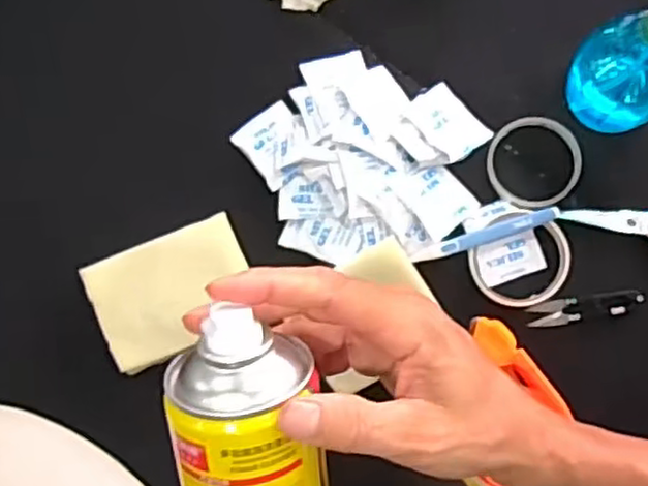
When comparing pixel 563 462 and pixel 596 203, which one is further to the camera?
pixel 596 203

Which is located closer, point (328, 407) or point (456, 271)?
point (328, 407)

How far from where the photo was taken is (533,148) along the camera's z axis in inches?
26.34

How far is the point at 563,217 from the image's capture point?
0.64 m

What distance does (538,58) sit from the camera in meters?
0.69

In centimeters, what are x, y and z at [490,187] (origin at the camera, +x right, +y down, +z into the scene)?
(15.4, -5.1, 66.5)

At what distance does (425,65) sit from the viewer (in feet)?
2.28

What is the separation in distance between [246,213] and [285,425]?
40.6 centimetres

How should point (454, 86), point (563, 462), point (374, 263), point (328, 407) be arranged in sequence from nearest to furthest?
point (328, 407)
point (563, 462)
point (374, 263)
point (454, 86)

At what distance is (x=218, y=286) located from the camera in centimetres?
30.1

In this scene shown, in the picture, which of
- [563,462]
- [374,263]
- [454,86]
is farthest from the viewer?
[454,86]

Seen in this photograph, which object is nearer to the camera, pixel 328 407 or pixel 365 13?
pixel 328 407

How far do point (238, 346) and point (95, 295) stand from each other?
1.266 feet

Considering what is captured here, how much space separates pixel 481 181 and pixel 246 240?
22.3 cm

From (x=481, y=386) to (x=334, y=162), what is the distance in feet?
1.20

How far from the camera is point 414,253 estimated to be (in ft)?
2.09

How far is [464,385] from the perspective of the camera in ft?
1.03

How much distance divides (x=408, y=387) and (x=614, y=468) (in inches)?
4.54

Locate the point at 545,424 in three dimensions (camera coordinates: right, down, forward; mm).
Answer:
(107, 88, 342)

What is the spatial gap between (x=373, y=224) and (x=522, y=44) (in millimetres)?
229

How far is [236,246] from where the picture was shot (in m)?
0.66

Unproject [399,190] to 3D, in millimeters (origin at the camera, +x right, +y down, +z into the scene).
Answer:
(68, -47, 651)

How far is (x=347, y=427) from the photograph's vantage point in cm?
28.5
